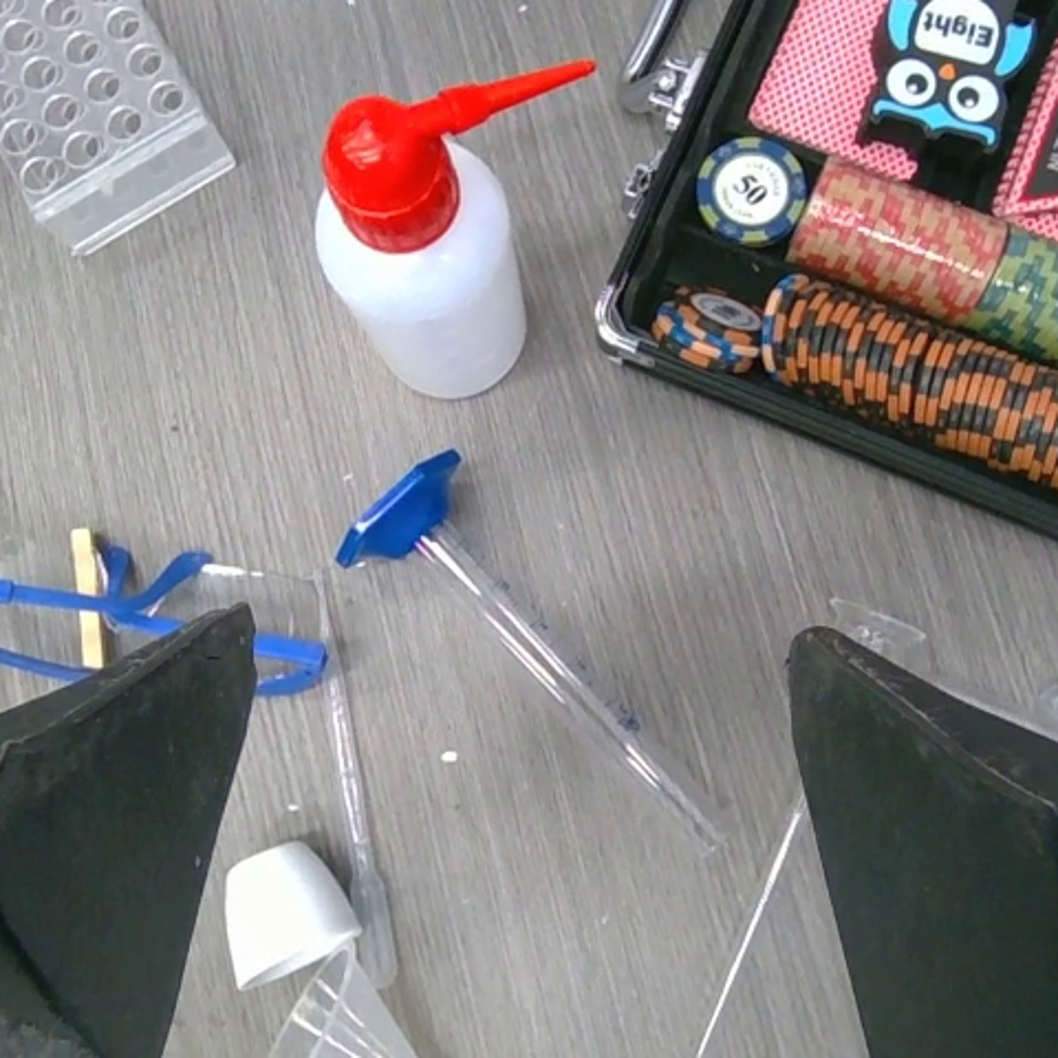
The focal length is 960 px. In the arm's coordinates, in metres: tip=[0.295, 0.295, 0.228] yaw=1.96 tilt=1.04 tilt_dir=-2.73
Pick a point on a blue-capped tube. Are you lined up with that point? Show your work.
Blue-capped tube: pixel (567, 688)
Going straight down, the gripper lands at: (544, 666)
Error right in the image ≈ 0.010 m
Error up in the image ≈ -0.008 m
Image right, in the arm's axes = (cos(yaw), sin(yaw)) = (cos(1.96), sin(1.96)) = (-0.379, 0.925)
Image up, in the arm's axes = (-sin(yaw), cos(yaw)) = (-0.925, -0.379)
Move = error right * image right + error up * image up = 0.010 * (-0.379, 0.925) + (-0.008) * (-0.925, -0.379) = (0.004, 0.012) m
Target = tip + move = (0.295, 0.295) + (0.004, 0.012) = (0.299, 0.307) m
Length of the move = sqrt(0.004^2 + 0.012^2) = 0.013 m
Lined up (within 0.02 m)? 0.013 < 0.02, so yes
